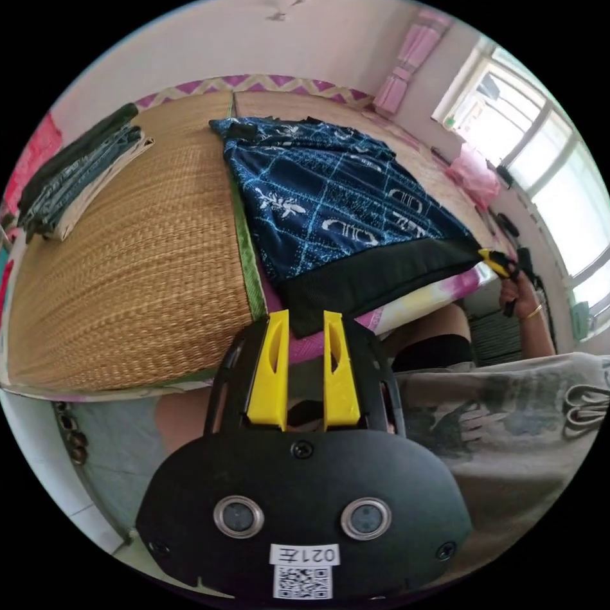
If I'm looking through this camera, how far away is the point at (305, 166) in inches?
Roughly 14.5 inches
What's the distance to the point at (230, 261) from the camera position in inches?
Roughly 9.2 inches
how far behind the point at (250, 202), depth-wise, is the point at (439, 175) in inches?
Roughly 19.5 inches
